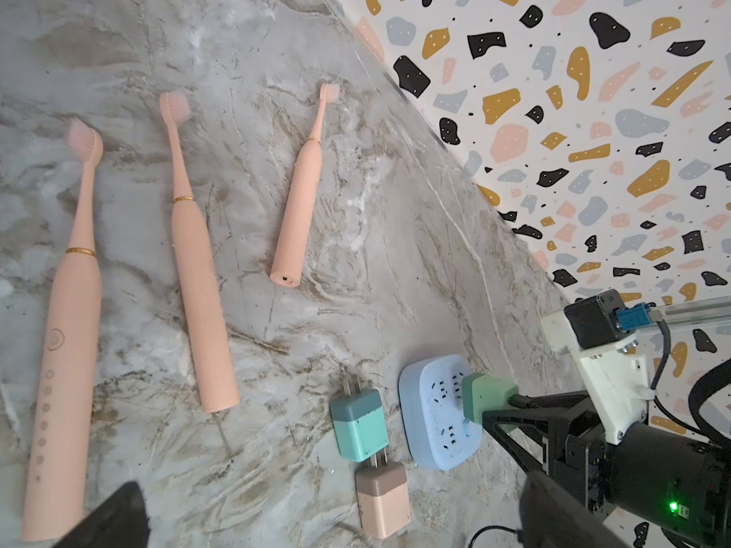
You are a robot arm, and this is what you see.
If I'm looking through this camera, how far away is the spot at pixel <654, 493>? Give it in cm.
24.2 centimetres
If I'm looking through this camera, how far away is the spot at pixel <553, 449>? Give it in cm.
28.5 centimetres
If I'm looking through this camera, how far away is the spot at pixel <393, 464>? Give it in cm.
32.3 centimetres
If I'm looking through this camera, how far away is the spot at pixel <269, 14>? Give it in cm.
36.5 centimetres
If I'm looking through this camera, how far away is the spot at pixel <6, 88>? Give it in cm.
19.7 centimetres
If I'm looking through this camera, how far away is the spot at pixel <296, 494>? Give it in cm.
27.0 centimetres
